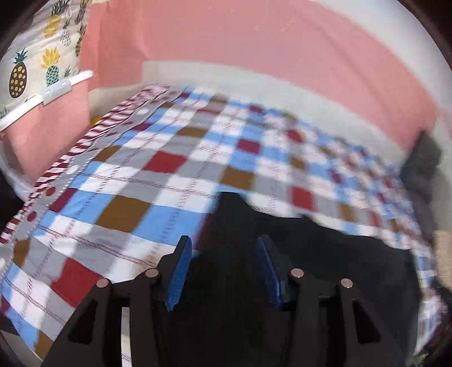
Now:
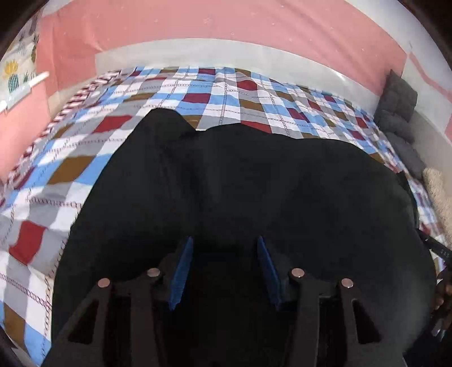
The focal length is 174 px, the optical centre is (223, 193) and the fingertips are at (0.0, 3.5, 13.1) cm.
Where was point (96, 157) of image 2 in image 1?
[153, 206]
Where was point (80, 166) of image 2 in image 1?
[135, 213]
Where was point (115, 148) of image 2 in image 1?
[174, 201]
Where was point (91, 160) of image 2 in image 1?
[148, 208]
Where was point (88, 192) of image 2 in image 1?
[151, 250]
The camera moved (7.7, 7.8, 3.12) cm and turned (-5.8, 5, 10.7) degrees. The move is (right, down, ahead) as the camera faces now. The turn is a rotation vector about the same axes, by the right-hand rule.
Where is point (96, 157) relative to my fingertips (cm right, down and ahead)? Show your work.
Same point in image 1: (153, 206)
Lens distortion: too large to triangulate
Depth ≈ 22.5 cm
Right of the camera ≈ -20.8 cm
Down from the camera ≈ -5.9 cm
Offset = (right, down, depth) - fingertips = (-20.8, -5.9, 22.5) - (0.0, 3.5, 13.1) = (-20.8, -9.4, 9.4) cm
Would the fingertips close on that exact spot? no
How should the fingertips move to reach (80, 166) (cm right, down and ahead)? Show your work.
Same point in image 1: (135, 213)
Lens distortion: too large to triangulate
Depth ≈ 20.7 cm
Right of the camera ≈ -22.9 cm
Down from the camera ≈ -4.4 cm
Offset = (right, down, depth) - fingertips = (-22.9, -4.4, 20.7) - (0.0, 3.5, 13.1) = (-22.9, -7.9, 7.6) cm
Would the fingertips close on that exact spot? no
